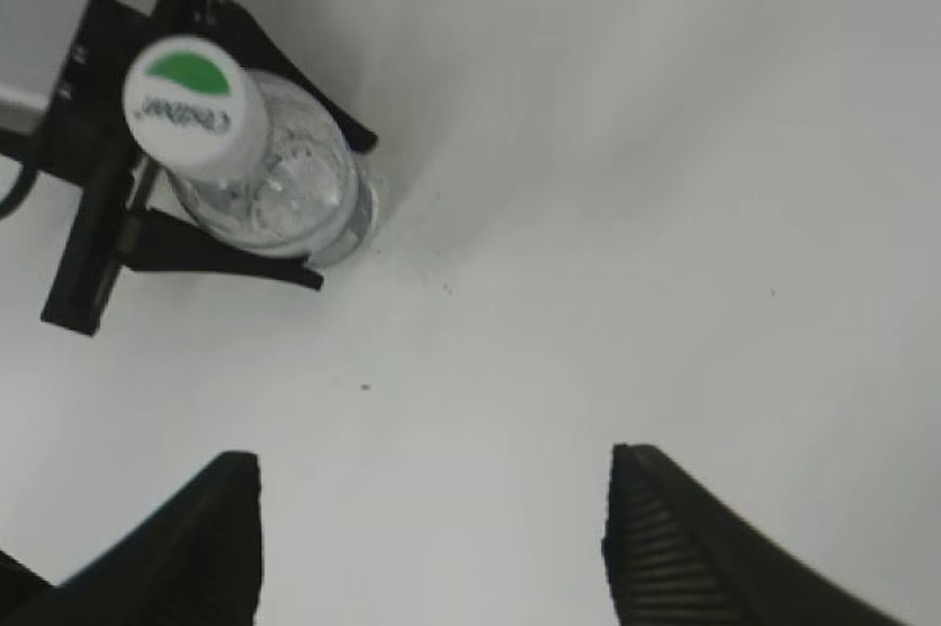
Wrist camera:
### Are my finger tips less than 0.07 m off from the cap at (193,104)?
no

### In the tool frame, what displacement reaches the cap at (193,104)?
left by 0.058 m / up by 0.049 m / forward by 0.101 m

